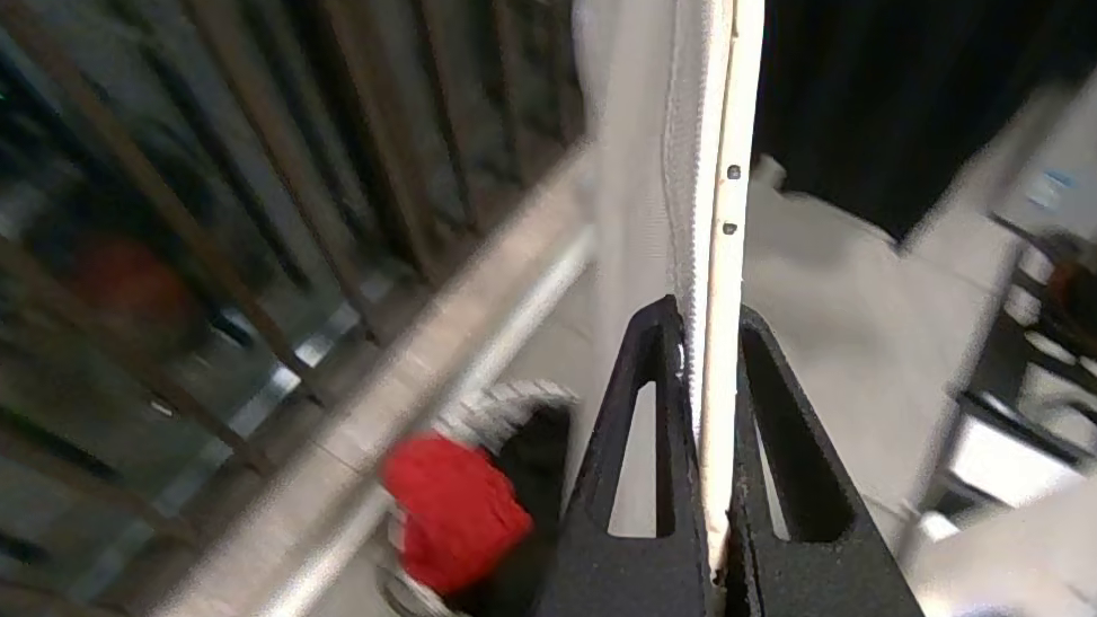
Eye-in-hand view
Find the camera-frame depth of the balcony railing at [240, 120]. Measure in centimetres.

77.8 centimetres

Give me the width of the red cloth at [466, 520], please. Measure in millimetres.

156 millimetres

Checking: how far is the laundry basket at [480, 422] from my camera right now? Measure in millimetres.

1107 millimetres

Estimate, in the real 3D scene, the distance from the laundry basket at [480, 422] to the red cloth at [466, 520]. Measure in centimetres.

16.5 centimetres

